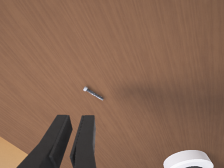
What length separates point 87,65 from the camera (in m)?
0.141

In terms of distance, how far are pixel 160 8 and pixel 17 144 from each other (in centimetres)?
30.3

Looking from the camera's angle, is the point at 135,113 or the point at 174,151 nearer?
the point at 135,113

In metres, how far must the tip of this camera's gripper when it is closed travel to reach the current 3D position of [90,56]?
0.071

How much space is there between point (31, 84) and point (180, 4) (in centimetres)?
18.6

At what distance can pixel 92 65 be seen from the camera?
0.141m

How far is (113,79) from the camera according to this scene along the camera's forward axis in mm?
151

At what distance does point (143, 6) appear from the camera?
111mm

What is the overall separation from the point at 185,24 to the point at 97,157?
26.4 centimetres

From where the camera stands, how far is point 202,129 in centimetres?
20.3

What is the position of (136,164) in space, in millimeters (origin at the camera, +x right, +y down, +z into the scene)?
(53, 173, 261)

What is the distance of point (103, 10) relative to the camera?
0.113 m

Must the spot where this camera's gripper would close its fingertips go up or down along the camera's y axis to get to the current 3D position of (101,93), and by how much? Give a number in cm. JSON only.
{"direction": "up", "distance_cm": 2.0}

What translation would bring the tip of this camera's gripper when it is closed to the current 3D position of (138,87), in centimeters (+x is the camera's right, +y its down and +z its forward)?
(6.3, -2.7, 5.6)

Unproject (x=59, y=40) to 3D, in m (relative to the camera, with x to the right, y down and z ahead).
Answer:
(-0.055, -0.045, 0.126)

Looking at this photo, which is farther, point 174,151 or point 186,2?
point 174,151

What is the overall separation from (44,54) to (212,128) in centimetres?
27.5

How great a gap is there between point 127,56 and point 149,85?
0.161 feet

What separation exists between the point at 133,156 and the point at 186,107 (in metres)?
0.146

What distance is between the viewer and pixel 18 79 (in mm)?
150

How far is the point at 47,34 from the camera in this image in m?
0.123

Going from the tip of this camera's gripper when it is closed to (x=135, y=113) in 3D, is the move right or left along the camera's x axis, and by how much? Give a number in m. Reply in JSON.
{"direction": "right", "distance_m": 0.065}

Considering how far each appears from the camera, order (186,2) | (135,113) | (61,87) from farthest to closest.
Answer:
1. (135,113)
2. (61,87)
3. (186,2)

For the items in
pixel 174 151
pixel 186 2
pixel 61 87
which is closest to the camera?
pixel 186 2

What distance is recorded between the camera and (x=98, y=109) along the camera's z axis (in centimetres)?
17.8

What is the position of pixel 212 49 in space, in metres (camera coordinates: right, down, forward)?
(0.111, -0.037, 0.133)
